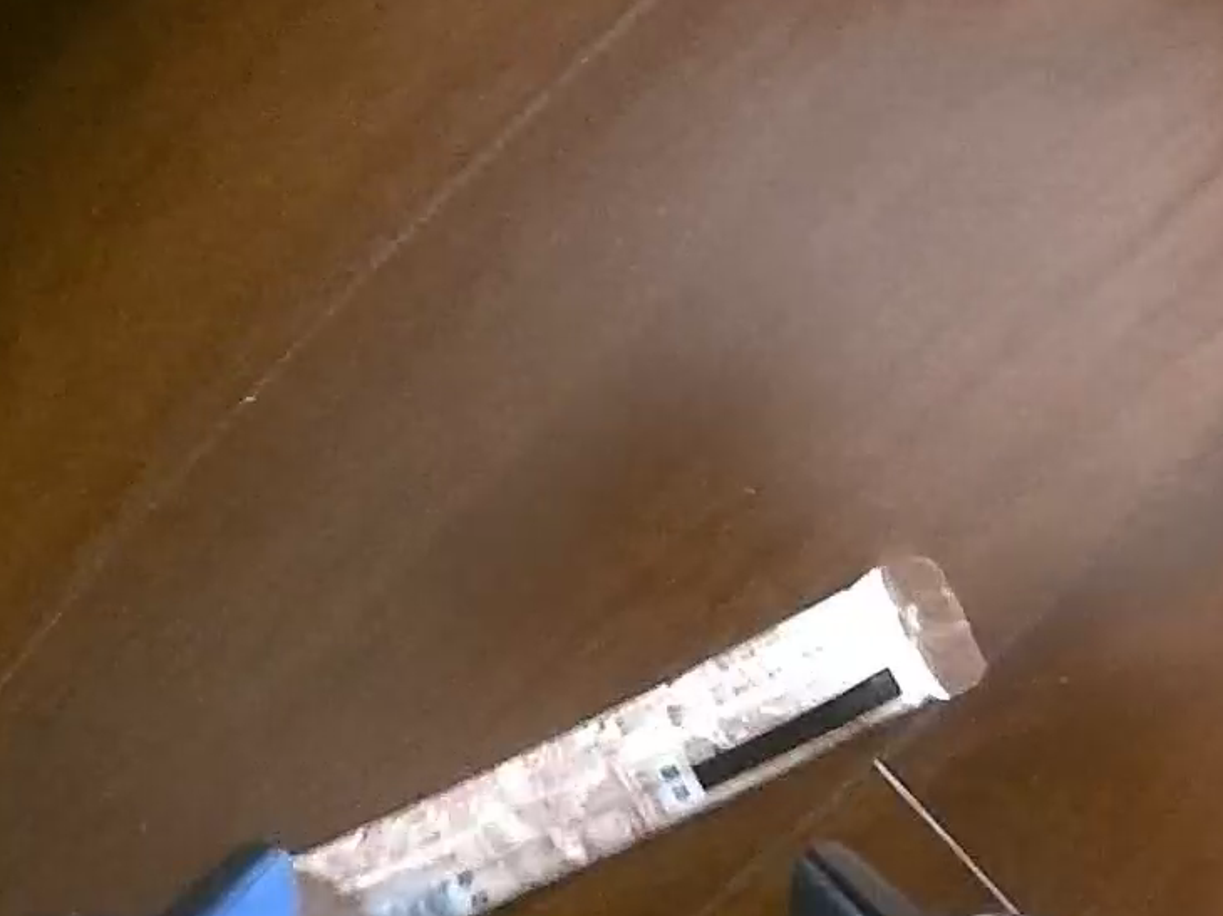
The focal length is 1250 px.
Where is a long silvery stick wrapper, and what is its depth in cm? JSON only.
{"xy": [634, 771], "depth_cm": 24.5}
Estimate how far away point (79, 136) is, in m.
0.25
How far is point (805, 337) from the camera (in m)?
0.24
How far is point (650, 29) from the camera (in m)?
0.23
